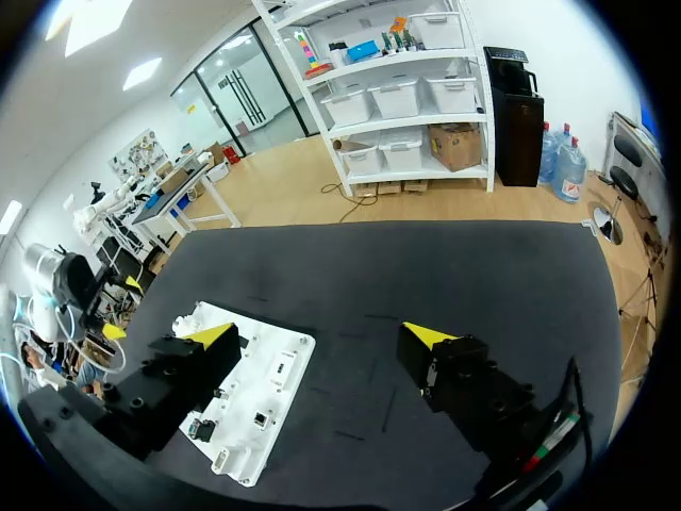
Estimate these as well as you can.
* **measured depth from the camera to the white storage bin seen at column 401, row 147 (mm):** 1298
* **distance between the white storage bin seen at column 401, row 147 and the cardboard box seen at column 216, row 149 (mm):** 3378
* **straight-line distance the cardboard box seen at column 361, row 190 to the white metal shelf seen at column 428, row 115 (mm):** 801
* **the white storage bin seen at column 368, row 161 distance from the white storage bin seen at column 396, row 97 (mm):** 527
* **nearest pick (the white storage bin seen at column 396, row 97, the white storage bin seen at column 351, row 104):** white storage bin seen at column 396, row 97
